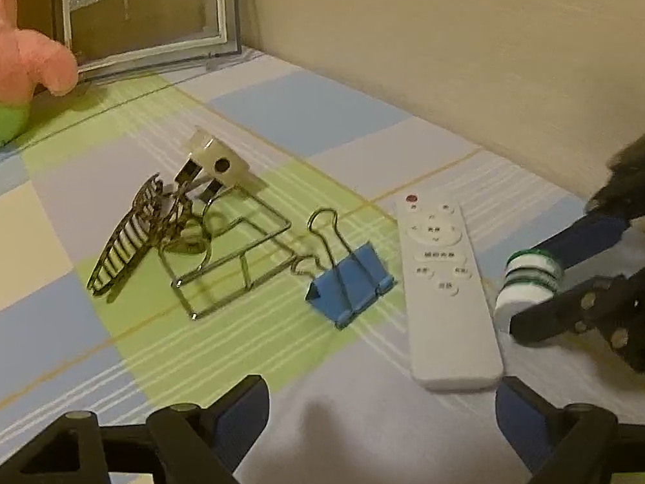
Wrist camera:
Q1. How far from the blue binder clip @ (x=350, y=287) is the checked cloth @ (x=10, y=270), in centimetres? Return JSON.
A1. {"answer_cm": 22.4}

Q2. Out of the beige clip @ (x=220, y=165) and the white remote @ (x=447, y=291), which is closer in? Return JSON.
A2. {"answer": "white remote"}

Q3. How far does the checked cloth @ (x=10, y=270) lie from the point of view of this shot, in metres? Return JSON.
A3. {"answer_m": 0.242}

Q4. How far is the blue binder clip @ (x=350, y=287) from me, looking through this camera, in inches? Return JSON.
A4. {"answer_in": 9.2}

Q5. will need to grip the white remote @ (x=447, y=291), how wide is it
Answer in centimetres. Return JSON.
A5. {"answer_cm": 3.9}

